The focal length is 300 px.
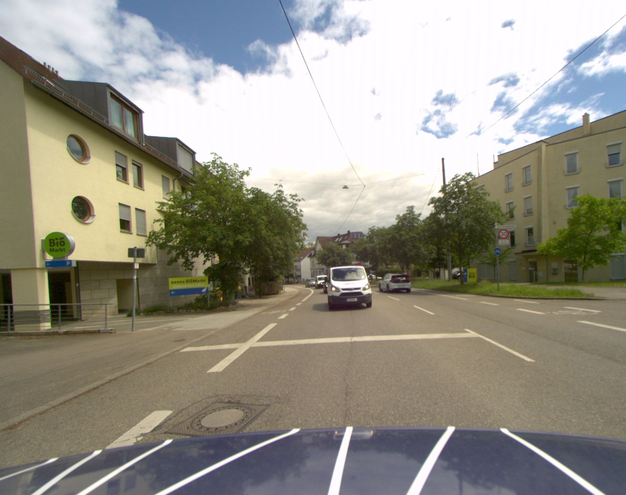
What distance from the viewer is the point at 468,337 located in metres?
6.86

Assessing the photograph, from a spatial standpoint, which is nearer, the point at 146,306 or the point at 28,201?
the point at 28,201

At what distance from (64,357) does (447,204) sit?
21.3 meters

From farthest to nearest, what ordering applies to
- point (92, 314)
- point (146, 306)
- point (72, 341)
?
point (146, 306) → point (92, 314) → point (72, 341)

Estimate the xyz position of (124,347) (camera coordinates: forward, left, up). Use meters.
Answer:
(9.04, 5.24, -2.87)

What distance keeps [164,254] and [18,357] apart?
41.7ft

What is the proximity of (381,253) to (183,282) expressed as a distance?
25467mm

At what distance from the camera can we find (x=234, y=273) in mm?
19431

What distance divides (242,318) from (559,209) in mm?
27179

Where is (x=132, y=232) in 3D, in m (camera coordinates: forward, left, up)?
(18.47, 9.90, 0.70)

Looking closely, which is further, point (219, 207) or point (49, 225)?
point (219, 207)

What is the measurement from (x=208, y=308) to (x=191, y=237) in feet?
14.0

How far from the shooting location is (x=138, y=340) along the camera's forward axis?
9.94 m

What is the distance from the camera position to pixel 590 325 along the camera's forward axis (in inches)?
288

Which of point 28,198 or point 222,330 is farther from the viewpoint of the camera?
point 28,198

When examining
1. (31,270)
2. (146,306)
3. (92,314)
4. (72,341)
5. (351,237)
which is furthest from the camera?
(351,237)

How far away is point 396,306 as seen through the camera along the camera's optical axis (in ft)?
46.3

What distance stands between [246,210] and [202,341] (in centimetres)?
924

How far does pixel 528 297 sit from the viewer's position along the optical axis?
13478 mm

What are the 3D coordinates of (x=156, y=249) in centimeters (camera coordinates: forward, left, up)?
(2036, 960, -24)

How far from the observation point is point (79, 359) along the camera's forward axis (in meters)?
7.80

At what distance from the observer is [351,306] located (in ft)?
42.2

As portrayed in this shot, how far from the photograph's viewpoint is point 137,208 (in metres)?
19.1
